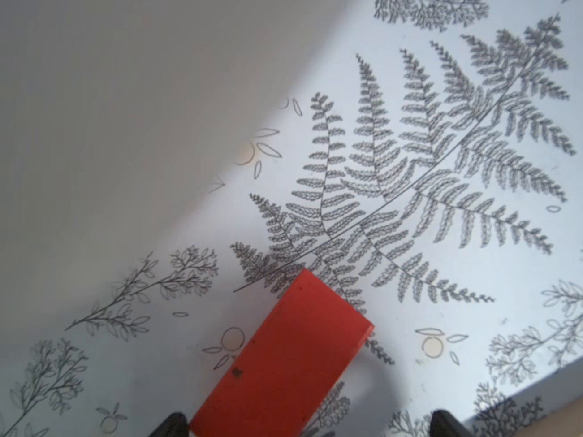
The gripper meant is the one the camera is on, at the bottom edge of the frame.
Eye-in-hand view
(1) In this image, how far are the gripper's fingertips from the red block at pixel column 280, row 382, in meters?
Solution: 0.014 m
